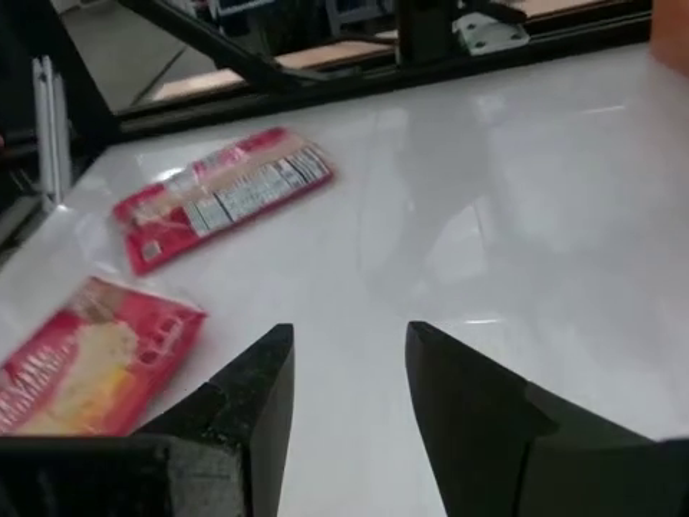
* **the picture-side packet at <78, 365> observed depth:** 9 inches
* **nearer of the surface at <632, 283> and the label-side packet at <224, 194>:** the surface at <632, 283>
* **sensor-to-surface at <391, 333> distance:** 9 inches
